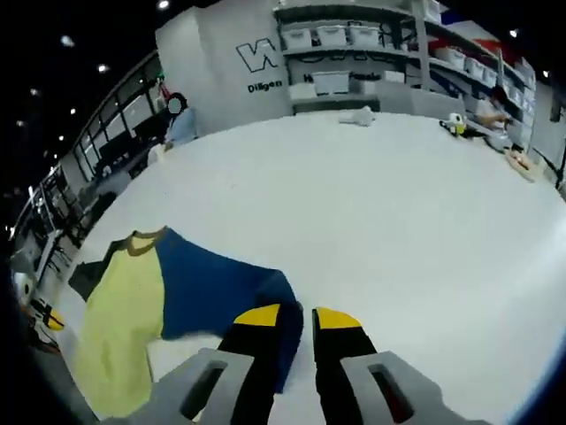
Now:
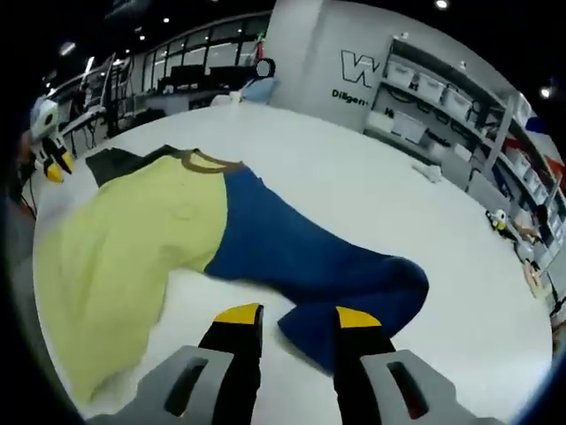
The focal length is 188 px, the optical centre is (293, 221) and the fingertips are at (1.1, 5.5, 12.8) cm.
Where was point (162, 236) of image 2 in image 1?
[133, 322]
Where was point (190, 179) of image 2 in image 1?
[136, 263]
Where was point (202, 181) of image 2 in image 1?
[144, 260]
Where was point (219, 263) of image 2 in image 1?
[169, 326]
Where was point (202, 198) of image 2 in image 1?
[146, 277]
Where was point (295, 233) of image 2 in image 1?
[218, 273]
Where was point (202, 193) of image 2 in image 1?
[146, 272]
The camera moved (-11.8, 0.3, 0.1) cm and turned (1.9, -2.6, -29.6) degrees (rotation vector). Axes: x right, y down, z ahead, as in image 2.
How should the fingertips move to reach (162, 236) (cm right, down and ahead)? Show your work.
Same point in image 1: (133, 322)
Lens distortion: too large to triangulate
Depth ≈ 17.3 cm
Right of the camera ≈ -14.7 cm
Down from the camera ≈ 1.8 cm
Offset = (right, down, depth) − fingertips = (-14.7, 1.8, 17.3) − (1.1, 5.5, 12.8) = (-15.8, -3.7, 4.5) cm
Between the fingers? no
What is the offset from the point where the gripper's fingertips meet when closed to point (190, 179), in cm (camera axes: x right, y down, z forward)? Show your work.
Same point in image 1: (136, 263)
Lens distortion: too large to triangulate
Depth ≈ 25.9 cm
Right of the camera ≈ -16.2 cm
Down from the camera ≈ -6.6 cm
Offset = (right, down, depth) − fingertips = (-16.2, -6.6, 25.9) − (1.1, 5.5, 12.8) = (-17.3, -12.1, 13.1) cm
Between the fingers? no
